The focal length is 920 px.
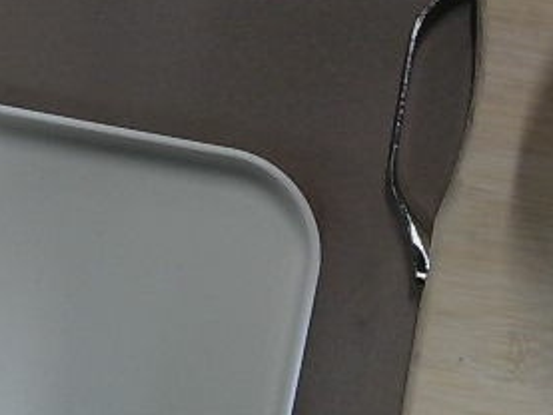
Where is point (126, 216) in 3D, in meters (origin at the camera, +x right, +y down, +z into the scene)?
(-0.051, 0.003, 0.319)

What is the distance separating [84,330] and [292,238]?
3.08 inches

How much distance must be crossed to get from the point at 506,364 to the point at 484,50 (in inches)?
3.98

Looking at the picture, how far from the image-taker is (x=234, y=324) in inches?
12.53

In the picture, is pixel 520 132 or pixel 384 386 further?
pixel 384 386

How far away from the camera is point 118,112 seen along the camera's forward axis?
317 millimetres

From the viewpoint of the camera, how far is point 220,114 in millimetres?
313

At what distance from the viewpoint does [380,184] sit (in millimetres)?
308

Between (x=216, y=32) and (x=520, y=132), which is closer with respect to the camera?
(x=520, y=132)

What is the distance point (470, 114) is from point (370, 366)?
0.301 ft

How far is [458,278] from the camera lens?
29.5 cm

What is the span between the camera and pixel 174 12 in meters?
0.312

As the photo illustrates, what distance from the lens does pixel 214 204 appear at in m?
0.315

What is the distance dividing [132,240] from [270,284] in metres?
0.049

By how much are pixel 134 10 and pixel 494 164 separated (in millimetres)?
131

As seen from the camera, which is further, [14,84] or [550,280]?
[14,84]

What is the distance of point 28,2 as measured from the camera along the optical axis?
0.318 m

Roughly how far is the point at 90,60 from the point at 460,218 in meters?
0.135

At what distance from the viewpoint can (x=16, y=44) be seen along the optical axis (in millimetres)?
320

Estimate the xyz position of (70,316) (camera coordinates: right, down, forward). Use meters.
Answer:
(-0.070, 0.037, 0.325)

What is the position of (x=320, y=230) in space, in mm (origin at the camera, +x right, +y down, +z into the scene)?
(15, 8, 312)
